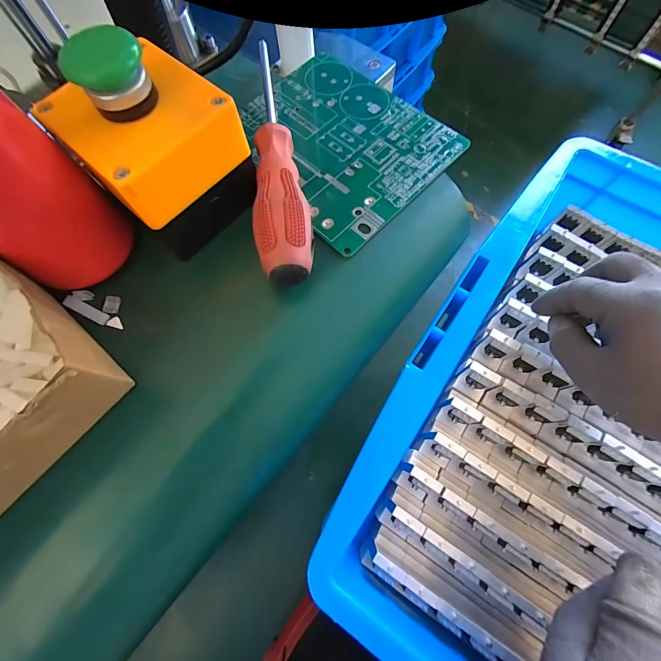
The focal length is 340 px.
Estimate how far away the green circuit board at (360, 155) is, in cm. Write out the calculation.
Opposite edges: (281, 77), (404, 208)
True size ≈ 12.4 cm
Size in the image = sqrt((404 - 281)^2 + (208 - 77)^2) = 180 px
Distance = focal length * true size / size in the image = 340 * 12.4 / 180 = 23.4 cm
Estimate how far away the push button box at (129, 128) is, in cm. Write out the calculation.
Opposite edges: (62, 46), (242, 213)
True size ≈ 13.0 cm
Size in the image = sqrt((242 - 62)^2 + (213 - 46)^2) = 246 px
Distance = focal length * true size / size in the image = 340 * 13.0 / 246 = 18.0 cm
